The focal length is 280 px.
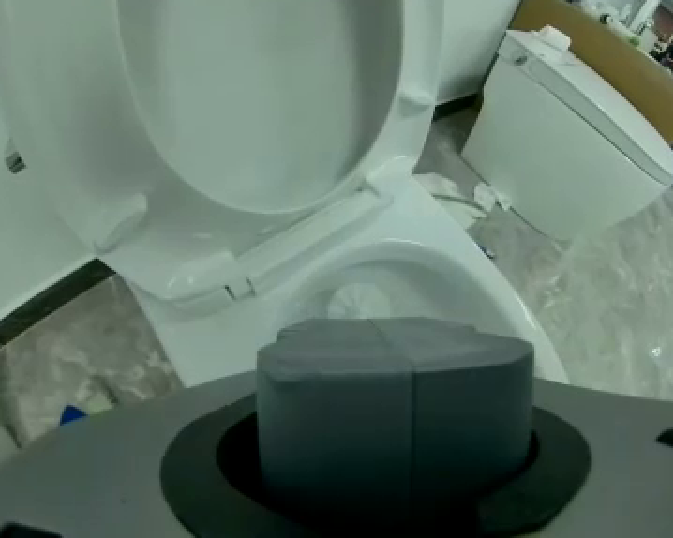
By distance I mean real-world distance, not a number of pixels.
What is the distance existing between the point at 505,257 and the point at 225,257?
84.8cm

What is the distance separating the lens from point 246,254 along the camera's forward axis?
0.919 feet

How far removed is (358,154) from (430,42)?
0.457ft

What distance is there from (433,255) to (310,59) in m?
0.27

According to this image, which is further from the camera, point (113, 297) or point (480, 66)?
point (480, 66)

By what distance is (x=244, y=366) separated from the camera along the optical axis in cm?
27.6

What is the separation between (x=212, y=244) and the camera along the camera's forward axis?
0.24 m

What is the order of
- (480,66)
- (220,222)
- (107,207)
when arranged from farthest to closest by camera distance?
(480,66), (220,222), (107,207)

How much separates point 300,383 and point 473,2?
111.6 centimetres

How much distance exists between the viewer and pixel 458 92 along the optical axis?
999mm

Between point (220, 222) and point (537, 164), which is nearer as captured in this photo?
point (220, 222)

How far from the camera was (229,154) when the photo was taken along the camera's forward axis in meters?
0.23

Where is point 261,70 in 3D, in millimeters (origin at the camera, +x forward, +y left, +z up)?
(203, 68, 165)

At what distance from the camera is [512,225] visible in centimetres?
87.5

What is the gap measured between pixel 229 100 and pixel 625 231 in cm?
162.3

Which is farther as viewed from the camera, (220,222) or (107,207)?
(220,222)

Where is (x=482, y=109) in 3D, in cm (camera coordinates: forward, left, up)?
(78.8, -49.6, 53.7)

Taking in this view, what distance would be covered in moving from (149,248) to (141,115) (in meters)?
0.10

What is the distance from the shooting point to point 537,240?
860mm

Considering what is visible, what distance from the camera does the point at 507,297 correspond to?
32.7 centimetres

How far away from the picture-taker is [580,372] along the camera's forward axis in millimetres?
674

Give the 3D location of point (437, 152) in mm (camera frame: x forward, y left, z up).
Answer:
(1000, -394, 452)

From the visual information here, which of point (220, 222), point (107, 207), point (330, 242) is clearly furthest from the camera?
point (330, 242)
